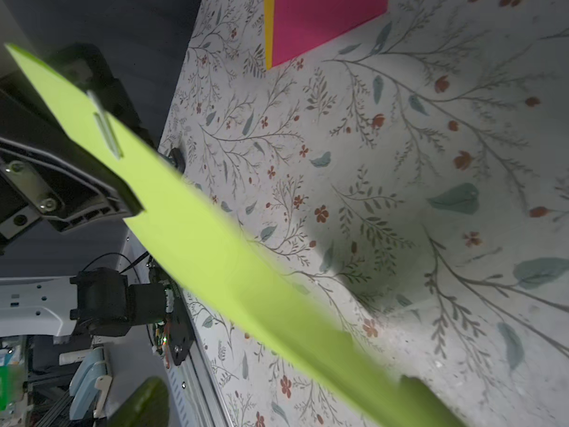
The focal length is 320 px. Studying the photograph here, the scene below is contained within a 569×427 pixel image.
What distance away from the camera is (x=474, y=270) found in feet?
0.665

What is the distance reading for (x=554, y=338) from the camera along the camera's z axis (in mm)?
171

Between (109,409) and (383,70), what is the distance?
3.004ft

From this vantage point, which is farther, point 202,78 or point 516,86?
point 202,78

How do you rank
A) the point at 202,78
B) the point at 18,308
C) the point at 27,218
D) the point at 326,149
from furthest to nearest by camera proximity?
the point at 202,78
the point at 18,308
the point at 326,149
the point at 27,218

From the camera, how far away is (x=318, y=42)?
12.78 inches

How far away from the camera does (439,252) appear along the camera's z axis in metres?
0.220

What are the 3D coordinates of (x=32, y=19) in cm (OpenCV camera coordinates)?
(-40.3, -28.9, 50.8)

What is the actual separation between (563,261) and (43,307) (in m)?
0.526

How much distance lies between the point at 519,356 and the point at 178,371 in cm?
47.2

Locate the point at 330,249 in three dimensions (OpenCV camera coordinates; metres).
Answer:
(0.042, 0.031, 0.293)

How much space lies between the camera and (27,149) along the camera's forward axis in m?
0.127

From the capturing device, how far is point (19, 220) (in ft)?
0.534

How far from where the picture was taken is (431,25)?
0.236m

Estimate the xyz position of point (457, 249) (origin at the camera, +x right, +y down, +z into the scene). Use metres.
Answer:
(0.116, 0.023, 0.212)

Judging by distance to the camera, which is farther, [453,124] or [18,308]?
[18,308]

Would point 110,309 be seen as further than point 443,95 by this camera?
Yes

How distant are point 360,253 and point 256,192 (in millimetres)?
165

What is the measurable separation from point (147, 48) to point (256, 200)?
42.1cm

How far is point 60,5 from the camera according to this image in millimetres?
515

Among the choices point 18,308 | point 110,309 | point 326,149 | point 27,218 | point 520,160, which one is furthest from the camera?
point 110,309

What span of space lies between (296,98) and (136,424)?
1.048 ft

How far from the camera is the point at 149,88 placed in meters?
0.646
